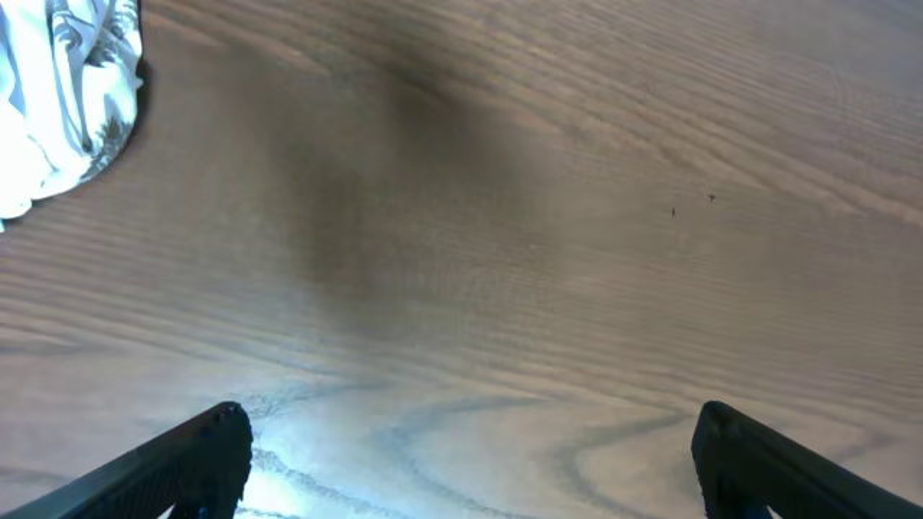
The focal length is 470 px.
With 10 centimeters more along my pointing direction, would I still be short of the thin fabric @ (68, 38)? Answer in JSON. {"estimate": true}
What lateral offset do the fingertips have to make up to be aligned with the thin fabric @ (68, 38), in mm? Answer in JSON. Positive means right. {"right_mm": -182}
